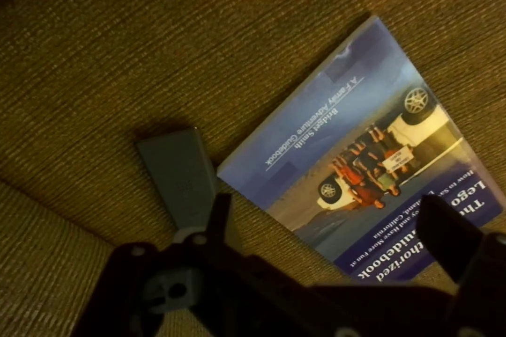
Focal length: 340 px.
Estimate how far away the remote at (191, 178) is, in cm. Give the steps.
Real size ≈ 4.3 cm
Opposite edges: (158, 192), (214, 170)
Size in the image = sqrt((214 - 158)^2 + (192 - 170)^2) = 60 px
Depth = focal length * real size / size in the image = 340 * 4.3 / 60 = 24.4 cm
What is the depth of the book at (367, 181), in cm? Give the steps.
Real size ≈ 15.3 cm
Opposite edges: (306, 243), (443, 106)
Size in the image = sqrt((443 - 306)^2 + (243 - 106)^2) = 194 px
Depth = focal length * real size / size in the image = 340 * 15.3 / 194 = 26.8 cm
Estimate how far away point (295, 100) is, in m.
0.240
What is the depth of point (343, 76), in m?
0.237
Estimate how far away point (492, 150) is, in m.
0.292
